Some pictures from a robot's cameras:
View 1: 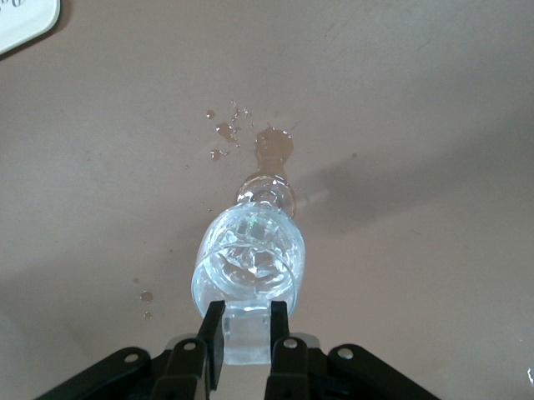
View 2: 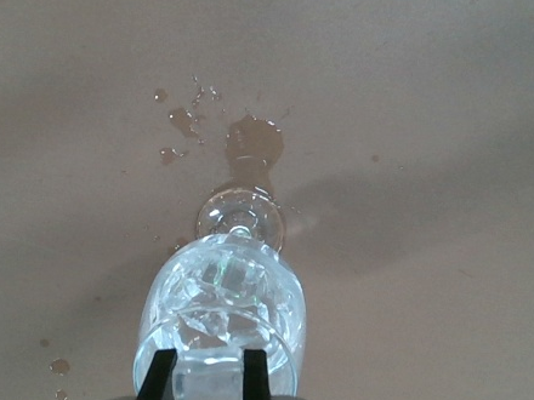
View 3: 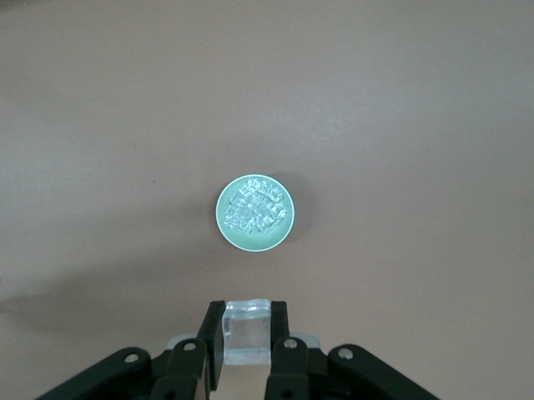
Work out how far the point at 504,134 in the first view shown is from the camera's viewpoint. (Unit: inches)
13.6 in
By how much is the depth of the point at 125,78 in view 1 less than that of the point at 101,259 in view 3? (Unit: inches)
10.7 in
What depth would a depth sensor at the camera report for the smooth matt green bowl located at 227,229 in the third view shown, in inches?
22.3 in
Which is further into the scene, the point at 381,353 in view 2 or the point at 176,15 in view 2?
The point at 381,353 in view 2
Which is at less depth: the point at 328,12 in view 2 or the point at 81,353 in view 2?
The point at 328,12 in view 2
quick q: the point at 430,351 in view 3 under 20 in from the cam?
No
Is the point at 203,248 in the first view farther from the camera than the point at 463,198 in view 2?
No
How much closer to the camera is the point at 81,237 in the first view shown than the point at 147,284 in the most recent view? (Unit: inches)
8.8 in
